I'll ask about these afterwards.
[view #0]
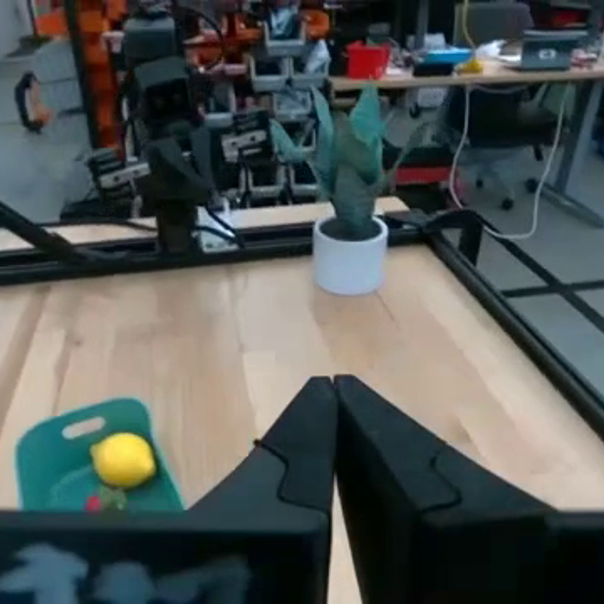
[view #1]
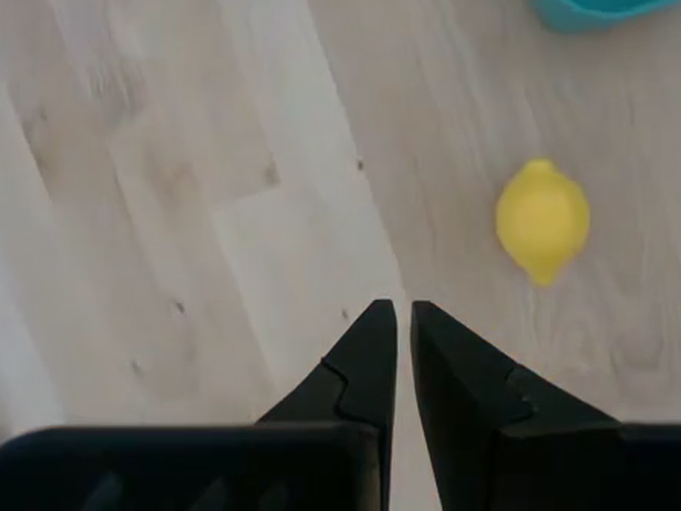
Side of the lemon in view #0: left.
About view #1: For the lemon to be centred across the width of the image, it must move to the left.
